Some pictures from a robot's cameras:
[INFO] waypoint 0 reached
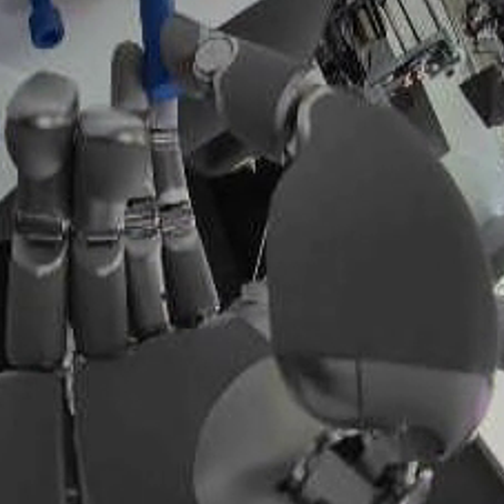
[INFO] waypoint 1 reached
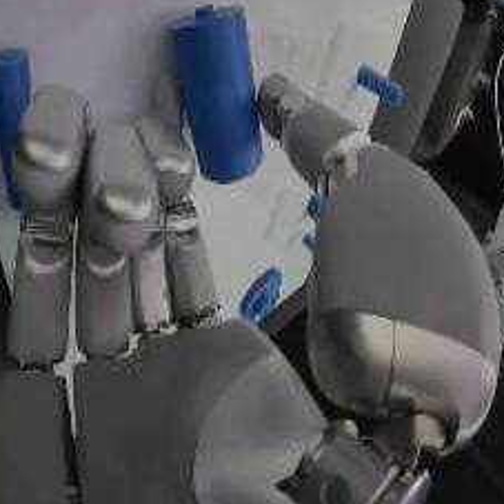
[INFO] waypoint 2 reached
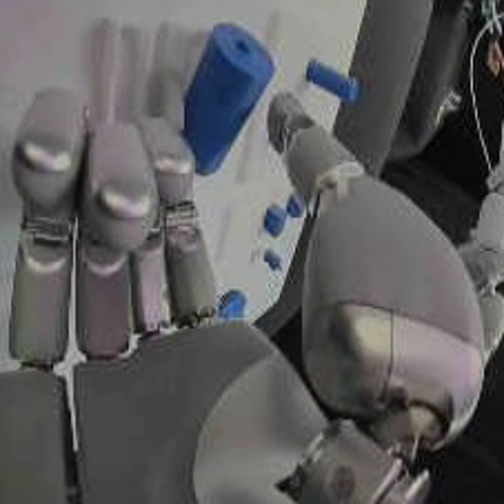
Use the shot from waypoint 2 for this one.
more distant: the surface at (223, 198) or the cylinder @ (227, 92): the surface at (223, 198)
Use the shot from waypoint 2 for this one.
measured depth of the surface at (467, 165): 2.555 m
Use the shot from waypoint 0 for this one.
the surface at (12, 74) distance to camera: 0.108 m
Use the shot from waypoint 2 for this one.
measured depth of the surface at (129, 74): 0.120 m
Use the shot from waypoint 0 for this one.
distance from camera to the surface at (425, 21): 2.329 m
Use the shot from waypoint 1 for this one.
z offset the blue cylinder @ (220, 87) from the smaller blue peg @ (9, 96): 0.044 m
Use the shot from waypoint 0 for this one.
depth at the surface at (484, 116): 2.225 m
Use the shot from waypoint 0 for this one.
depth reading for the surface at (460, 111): 2.689 m
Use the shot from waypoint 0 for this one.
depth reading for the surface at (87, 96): 0.179 m
